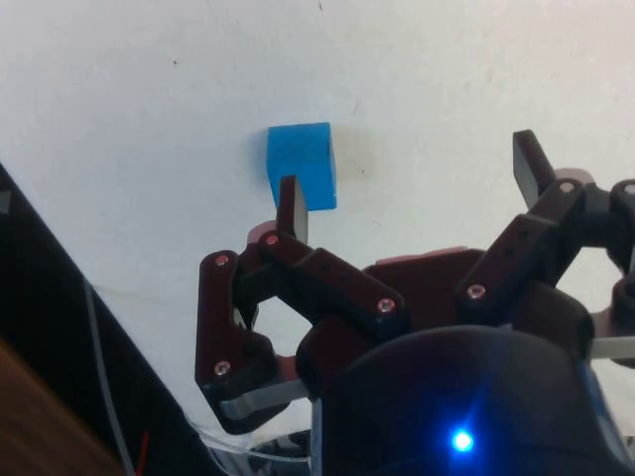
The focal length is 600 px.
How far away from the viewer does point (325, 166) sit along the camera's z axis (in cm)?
44.8

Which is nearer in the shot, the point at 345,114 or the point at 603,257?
the point at 345,114

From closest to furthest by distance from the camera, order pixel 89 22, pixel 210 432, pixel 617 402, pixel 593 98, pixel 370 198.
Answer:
pixel 89 22 < pixel 593 98 < pixel 370 198 < pixel 617 402 < pixel 210 432

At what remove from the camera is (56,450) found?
1036 mm

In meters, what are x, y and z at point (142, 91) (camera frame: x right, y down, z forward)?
(-0.134, -0.119, 0.461)

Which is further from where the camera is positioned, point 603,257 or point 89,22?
point 603,257

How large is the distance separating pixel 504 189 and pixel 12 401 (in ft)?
2.55

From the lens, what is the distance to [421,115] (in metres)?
0.47

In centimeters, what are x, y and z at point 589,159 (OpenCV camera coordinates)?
(22.4, -7.4, 50.5)

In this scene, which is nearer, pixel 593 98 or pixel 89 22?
pixel 89 22

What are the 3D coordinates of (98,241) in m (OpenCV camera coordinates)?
(-0.212, -0.007, 0.582)

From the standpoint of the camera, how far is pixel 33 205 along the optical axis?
0.55 m

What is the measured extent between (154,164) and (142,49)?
10.6 cm

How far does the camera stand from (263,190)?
533 mm

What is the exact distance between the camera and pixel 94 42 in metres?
0.43

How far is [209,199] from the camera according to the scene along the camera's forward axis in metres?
0.54

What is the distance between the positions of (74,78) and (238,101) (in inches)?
4.77

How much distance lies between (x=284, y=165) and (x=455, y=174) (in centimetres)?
15.8

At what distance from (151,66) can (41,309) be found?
1.06 meters

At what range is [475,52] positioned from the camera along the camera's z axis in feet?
1.43

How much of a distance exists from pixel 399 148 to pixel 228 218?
0.563 ft

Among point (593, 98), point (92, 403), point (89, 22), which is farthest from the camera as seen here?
point (92, 403)

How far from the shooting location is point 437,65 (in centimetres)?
44.3
